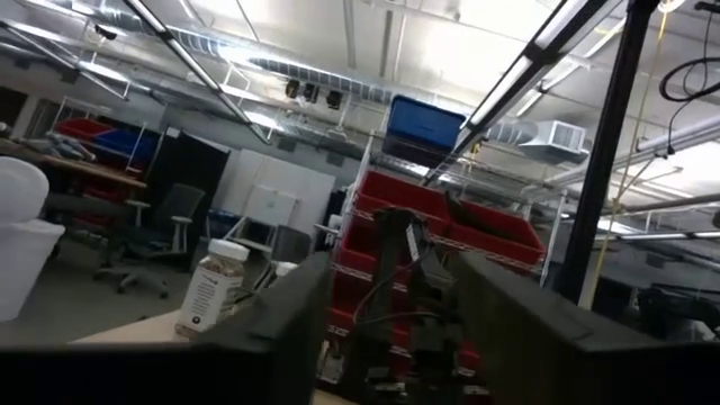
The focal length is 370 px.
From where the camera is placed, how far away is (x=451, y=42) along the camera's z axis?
318.4 cm

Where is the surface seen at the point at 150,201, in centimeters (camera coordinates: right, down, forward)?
(-213.7, -3.7, 363.9)

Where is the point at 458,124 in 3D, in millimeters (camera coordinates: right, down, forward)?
(615, -523, 2339)

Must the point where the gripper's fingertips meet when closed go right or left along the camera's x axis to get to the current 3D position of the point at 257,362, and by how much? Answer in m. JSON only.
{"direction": "left", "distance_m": 0.025}

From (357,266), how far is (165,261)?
284.0 cm

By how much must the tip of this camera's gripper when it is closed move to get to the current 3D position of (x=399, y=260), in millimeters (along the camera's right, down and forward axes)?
(72, 101, 693)

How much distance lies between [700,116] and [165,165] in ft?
16.411

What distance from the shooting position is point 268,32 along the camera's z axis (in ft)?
12.340

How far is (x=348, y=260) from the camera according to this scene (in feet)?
6.830

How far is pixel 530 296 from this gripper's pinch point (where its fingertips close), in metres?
0.042

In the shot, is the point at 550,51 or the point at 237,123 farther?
the point at 237,123

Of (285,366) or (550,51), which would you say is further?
(550,51)

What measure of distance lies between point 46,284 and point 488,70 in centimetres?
415.1

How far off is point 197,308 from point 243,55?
407.1 cm

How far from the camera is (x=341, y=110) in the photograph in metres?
4.804

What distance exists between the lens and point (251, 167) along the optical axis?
4.883 meters

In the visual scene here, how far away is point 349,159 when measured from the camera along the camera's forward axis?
5.097 m

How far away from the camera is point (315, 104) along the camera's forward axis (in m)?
4.908

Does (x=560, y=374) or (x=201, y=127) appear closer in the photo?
(x=560, y=374)

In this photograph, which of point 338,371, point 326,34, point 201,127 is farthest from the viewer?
point 201,127

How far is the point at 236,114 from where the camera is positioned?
5.099 m

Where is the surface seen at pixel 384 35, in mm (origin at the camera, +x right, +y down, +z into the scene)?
(198, -1565, 3337)

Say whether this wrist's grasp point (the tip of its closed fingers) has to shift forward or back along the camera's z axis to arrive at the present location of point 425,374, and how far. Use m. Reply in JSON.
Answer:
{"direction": "forward", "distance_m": 0.375}

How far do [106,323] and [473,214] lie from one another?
8.480 ft

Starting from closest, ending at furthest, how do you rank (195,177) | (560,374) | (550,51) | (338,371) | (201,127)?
1. (560,374)
2. (338,371)
3. (550,51)
4. (195,177)
5. (201,127)

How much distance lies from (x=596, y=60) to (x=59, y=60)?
656.9 centimetres

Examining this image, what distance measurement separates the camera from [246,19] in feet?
11.930
